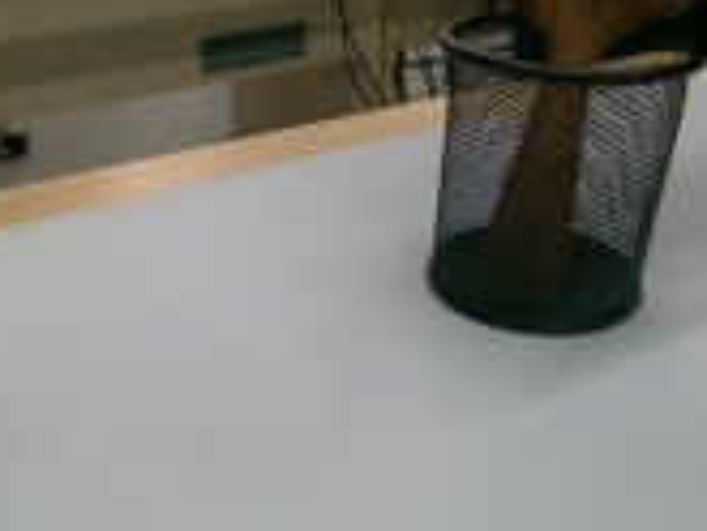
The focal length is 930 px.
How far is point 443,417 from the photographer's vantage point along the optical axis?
302 mm

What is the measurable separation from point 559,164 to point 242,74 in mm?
1376

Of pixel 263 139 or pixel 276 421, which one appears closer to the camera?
pixel 276 421

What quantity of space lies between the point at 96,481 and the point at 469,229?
165mm

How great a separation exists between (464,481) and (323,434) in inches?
1.80

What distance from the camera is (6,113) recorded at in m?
1.430

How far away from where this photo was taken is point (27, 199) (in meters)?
0.500

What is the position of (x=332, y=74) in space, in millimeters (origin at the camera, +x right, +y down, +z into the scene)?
(-45, -355, 1758)

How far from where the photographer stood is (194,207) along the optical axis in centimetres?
44.2

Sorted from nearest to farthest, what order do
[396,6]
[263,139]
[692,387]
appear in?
[692,387], [263,139], [396,6]

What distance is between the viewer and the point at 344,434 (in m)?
0.292

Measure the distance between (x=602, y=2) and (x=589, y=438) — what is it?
0.158m

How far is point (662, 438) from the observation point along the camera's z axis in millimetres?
297

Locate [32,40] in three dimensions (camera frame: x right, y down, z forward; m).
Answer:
(-0.499, -0.350, 1.402)

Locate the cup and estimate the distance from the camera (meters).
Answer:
[554, 186], 0.328 meters

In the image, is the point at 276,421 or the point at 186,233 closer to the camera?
the point at 276,421

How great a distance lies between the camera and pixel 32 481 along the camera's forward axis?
26.3 cm

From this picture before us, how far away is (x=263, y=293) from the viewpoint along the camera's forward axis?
370 mm
